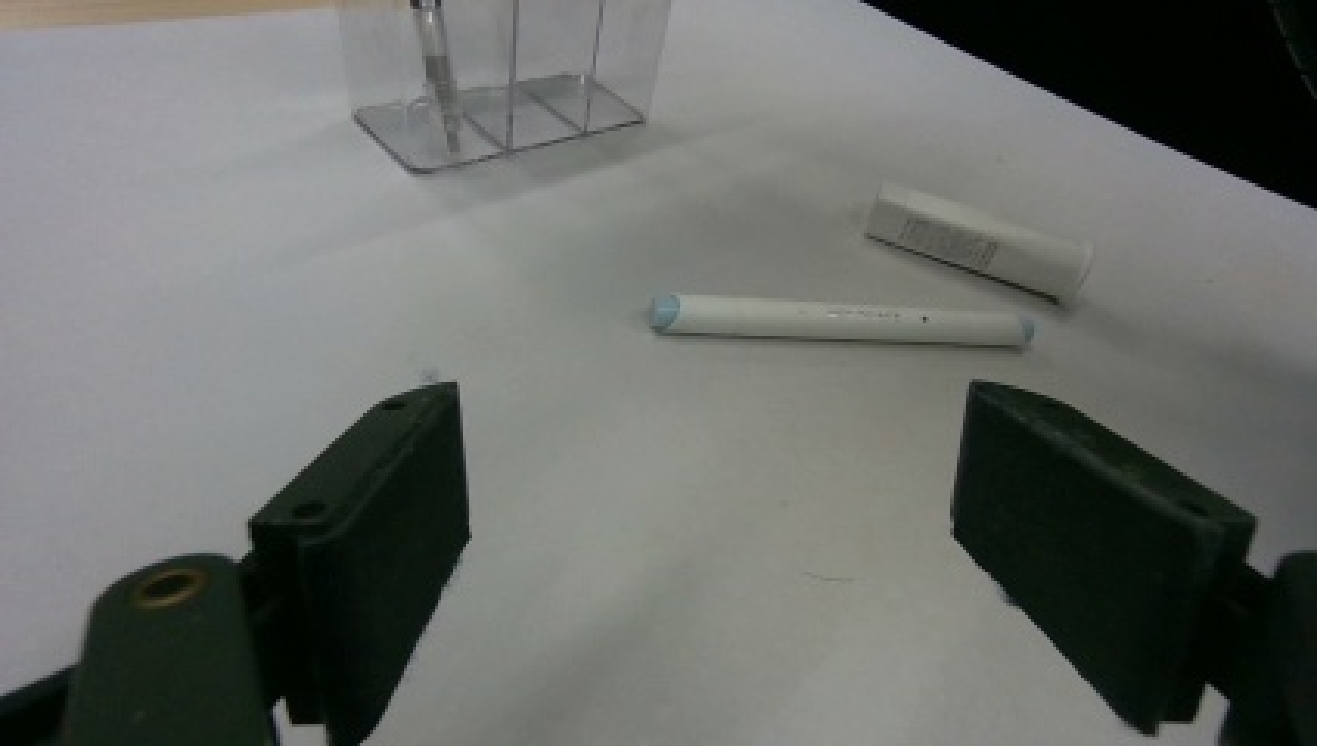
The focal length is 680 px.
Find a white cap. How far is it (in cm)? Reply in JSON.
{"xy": [979, 240], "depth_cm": 27.9}
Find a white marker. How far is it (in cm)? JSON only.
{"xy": [840, 318], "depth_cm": 23.5}
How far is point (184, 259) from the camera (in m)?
0.209
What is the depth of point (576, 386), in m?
0.203
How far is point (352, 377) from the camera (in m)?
0.189
